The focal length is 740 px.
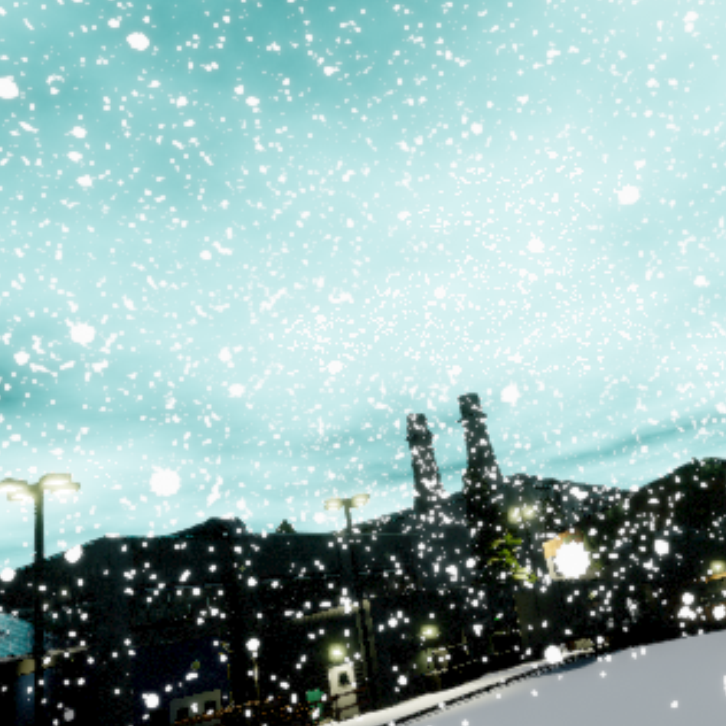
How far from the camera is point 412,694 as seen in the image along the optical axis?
120ft

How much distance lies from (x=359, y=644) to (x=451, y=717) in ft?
32.2

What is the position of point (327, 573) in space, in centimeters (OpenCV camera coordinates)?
(-175, 1319, 4687)

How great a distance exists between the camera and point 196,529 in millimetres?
43071

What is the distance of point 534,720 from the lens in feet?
69.1

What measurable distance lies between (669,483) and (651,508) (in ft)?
7.16

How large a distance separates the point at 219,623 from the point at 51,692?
7.58 m

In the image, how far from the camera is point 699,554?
45.3 meters

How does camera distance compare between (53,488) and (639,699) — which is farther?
(53,488)

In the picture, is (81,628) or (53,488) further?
(81,628)

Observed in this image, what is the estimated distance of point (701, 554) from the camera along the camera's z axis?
45208 mm

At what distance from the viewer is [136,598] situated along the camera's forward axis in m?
36.9

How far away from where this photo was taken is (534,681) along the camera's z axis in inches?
1323

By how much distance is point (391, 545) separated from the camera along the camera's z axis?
52.8 m

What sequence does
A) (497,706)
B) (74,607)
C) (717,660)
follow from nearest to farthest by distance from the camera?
(717,660)
(497,706)
(74,607)

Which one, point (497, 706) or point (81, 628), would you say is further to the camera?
point (81, 628)

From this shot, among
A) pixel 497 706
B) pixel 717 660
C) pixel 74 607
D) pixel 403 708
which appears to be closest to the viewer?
pixel 717 660

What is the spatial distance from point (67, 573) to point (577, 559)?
38.8m

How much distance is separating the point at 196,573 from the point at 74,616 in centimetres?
555

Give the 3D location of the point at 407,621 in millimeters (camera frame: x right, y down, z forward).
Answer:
(2438, 12456, 35383)

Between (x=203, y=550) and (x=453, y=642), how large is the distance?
1446 cm

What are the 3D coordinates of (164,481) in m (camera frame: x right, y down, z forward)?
(-1.09, 0.69, 4.51)

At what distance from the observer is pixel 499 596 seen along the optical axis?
4617 cm
